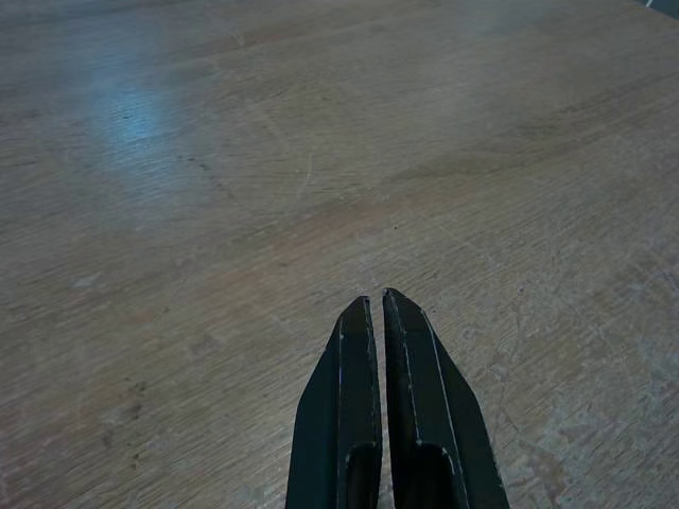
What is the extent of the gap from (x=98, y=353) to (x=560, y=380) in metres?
0.191

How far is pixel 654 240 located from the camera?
0.244 meters

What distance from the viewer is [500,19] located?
394 millimetres

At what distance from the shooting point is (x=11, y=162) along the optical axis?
22.7cm

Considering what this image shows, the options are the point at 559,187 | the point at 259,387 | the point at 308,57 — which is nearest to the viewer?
the point at 259,387

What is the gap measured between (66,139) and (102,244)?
83 millimetres

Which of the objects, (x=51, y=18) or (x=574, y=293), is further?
(x=51, y=18)

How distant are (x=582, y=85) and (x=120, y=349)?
36.6 cm

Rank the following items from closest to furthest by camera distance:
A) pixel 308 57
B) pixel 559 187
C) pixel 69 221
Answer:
pixel 69 221 < pixel 559 187 < pixel 308 57

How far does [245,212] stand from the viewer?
22.4cm

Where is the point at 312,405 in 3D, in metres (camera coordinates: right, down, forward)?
(-0.006, 0.027, 0.074)

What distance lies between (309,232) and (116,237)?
9.2cm

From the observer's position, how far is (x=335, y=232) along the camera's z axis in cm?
22.2

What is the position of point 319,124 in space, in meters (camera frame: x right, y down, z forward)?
(-0.016, -0.080, 0.275)

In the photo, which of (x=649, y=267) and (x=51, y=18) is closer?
(x=649, y=267)

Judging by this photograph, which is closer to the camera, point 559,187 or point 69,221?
point 69,221

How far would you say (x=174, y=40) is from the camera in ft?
1.031

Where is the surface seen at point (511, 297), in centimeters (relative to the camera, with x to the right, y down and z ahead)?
(8.0, 2.2, 20.8)

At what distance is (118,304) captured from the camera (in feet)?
0.604

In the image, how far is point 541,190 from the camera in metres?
0.259

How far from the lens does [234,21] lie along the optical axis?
34.1 cm

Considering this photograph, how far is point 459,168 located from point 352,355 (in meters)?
0.205

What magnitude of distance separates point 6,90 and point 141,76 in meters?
0.076
